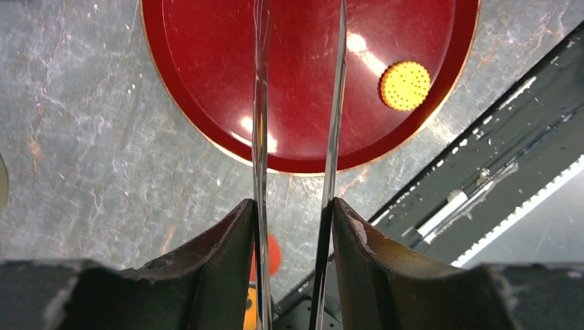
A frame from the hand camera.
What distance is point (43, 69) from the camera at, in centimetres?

Close to 29.6 centimetres.

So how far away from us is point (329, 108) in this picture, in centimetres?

Roughly 31.1 centimetres from the viewpoint.

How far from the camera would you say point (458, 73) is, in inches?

Looks like 11.0 inches.

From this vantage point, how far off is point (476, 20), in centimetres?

Roughly 26.6 centimetres from the viewpoint.

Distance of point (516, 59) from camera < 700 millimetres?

yes

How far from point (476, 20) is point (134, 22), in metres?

Around 0.319 metres.

